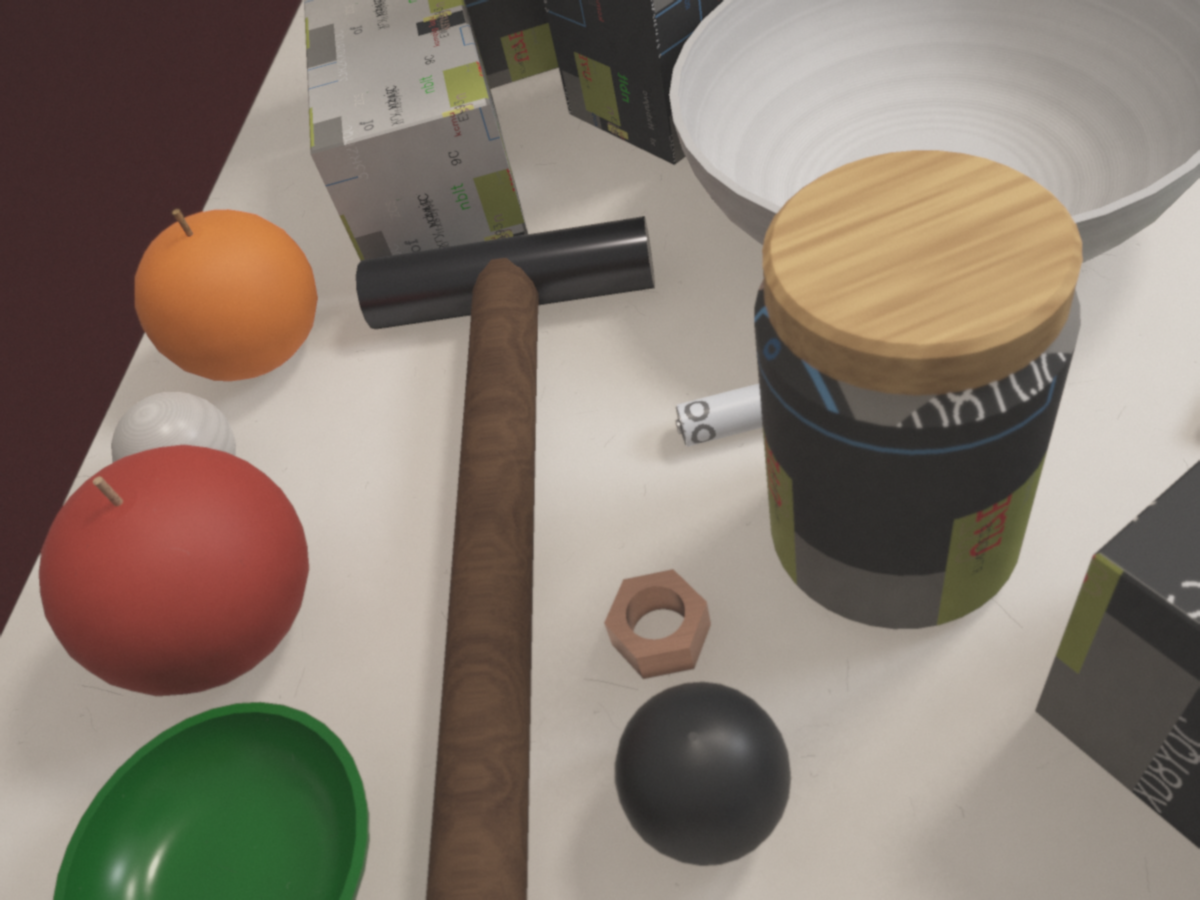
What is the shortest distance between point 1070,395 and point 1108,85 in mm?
138

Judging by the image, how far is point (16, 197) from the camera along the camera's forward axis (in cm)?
182.7

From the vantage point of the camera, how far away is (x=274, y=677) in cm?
31.2

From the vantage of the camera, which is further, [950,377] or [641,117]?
[641,117]

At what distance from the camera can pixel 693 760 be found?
0.230m

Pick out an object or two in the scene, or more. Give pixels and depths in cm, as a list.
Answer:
- box (406,126): 36.4 cm
- hammer (494,520): 30.3 cm

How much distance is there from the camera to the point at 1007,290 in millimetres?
205

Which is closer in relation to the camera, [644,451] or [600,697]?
[600,697]

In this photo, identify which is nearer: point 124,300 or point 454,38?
point 454,38

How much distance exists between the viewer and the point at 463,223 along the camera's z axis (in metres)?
0.399

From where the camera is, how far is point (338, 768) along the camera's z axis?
274mm

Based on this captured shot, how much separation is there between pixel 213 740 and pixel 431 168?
21.2 cm

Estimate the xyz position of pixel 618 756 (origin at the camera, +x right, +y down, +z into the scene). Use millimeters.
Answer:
(4, 74, 246)

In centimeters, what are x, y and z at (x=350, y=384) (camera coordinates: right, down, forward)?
(-9.4, -2.5, 38.6)

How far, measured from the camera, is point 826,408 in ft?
0.721

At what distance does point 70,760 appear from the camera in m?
0.307

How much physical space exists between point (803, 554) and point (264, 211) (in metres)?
0.313

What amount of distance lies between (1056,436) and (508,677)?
18.3cm
